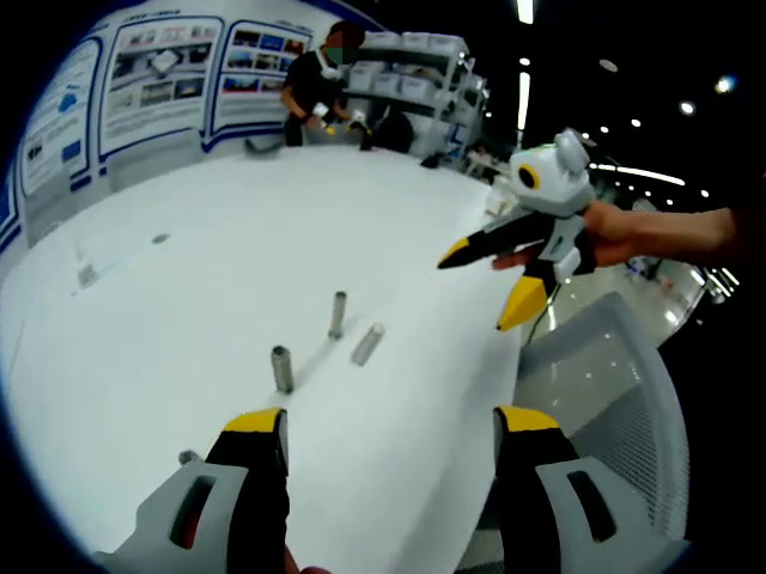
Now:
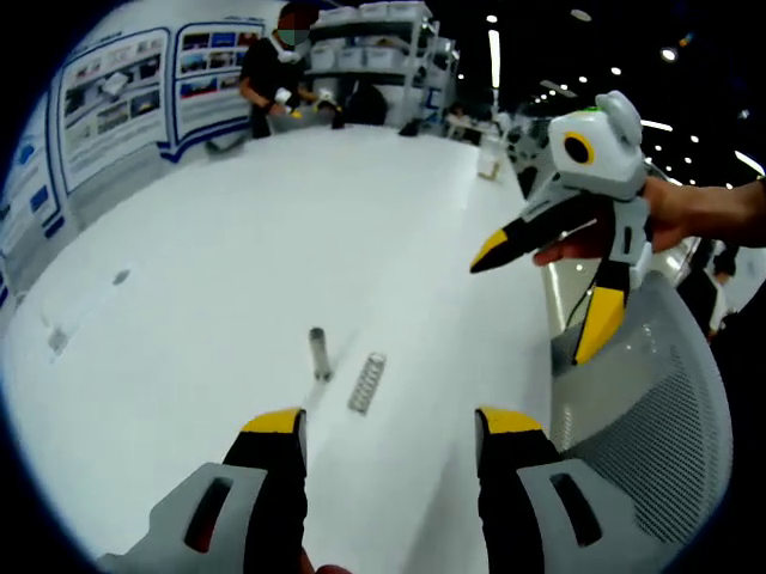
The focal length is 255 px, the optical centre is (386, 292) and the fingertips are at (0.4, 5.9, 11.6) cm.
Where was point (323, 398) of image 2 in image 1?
[331, 353]
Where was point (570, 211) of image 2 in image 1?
[523, 227]
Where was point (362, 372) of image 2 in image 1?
[364, 338]
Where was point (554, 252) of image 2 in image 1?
[509, 260]
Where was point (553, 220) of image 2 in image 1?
[509, 234]
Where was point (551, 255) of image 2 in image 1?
[507, 262]
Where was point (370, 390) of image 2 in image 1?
[369, 351]
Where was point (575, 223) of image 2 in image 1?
[528, 238]
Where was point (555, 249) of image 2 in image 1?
[511, 257]
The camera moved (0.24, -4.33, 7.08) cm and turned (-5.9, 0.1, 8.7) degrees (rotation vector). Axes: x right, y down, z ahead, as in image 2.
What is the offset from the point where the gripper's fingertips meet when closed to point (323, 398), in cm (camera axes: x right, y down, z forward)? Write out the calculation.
In image 1: (331, 353)
Lens distortion: too large to triangulate
Depth by eye ≈ 18.7 cm
Right of the camera ≈ -5.0 cm
Down from the camera ≈ 8.5 cm
Offset = (right, down, depth) - fingertips = (-5.0, 8.5, 18.7) - (0.4, 5.9, 11.6) = (-5.4, 2.6, 7.1) cm
Is that point where the fingertips would close? no
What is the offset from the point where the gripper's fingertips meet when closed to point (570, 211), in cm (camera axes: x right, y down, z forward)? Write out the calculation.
In image 1: (523, 227)
Lens distortion: too large to triangulate
Depth by eye ≈ 16.5 cm
Right of the camera ≈ 15.5 cm
Down from the camera ≈ -6.9 cm
Offset = (right, down, depth) - fingertips = (15.5, -6.9, 16.5) - (0.4, 5.9, 11.6) = (15.1, -12.8, 4.9) cm
Is that point where the fingertips would close? no
